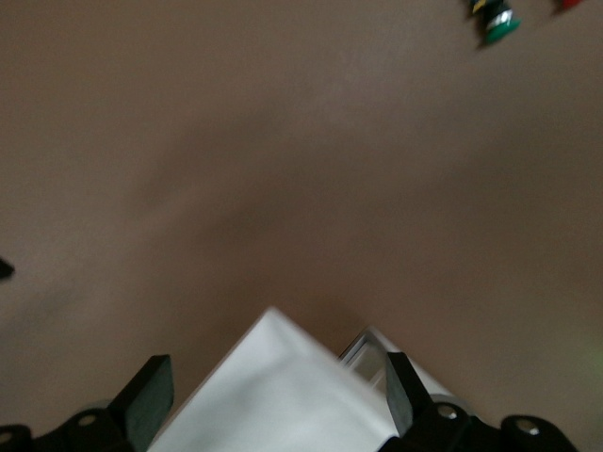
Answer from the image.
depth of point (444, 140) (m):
0.457
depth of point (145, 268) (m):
0.436
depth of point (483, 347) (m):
0.495
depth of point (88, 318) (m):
0.435
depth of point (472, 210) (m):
0.471
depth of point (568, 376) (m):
0.516
